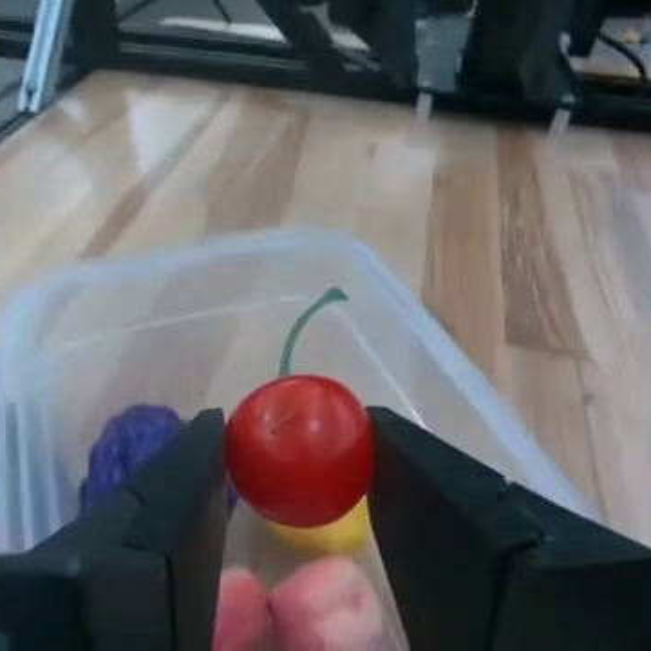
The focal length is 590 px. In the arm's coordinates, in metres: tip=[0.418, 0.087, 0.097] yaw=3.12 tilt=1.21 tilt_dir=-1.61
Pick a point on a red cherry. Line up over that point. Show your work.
Red cherry: pixel (301, 445)
Where the gripper would land: (296, 430)
Gap right in the image ≈ -0.002 m
Gap up in the image ≈ -0.012 m
Image right, in the arm's axes = (cos(yaw), sin(yaw)) = (cos(3.12), sin(3.12)) = (-1.000, 0.022)
Image up, in the arm's axes = (-sin(yaw), cos(yaw)) = (-0.022, -1.000)
Move = gap right * image right + gap up * image up = -0.002 * (-1.000, 0.022) + (-0.012) * (-0.022, -1.000) = (0.002, 0.012) m
Goal = tip + move = (0.418, 0.087) + (0.002, 0.012) = (0.420, 0.099) m
Length of the move = sqrt(0.002^2 + 0.012^2) = 0.012 m
Lined up before the move (within 0.02 m)? 0.012 < 0.02, so yes
